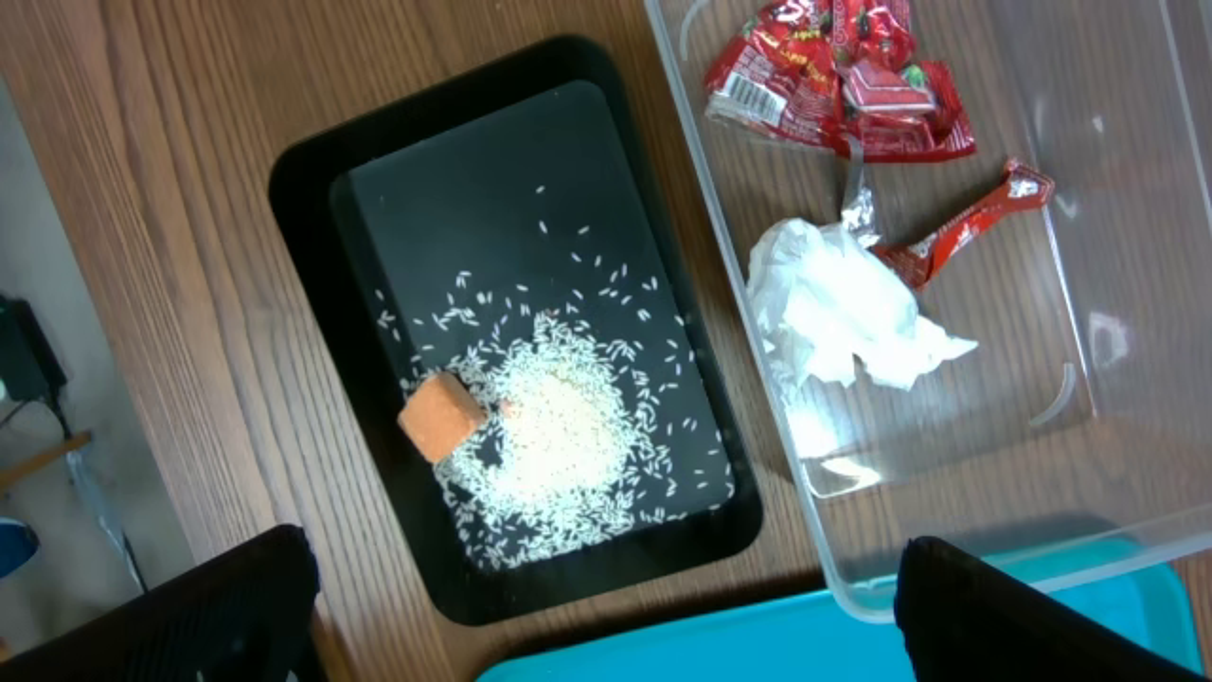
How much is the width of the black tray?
191 mm.
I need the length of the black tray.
277 mm.
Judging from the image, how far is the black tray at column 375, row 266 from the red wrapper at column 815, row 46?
256 mm.
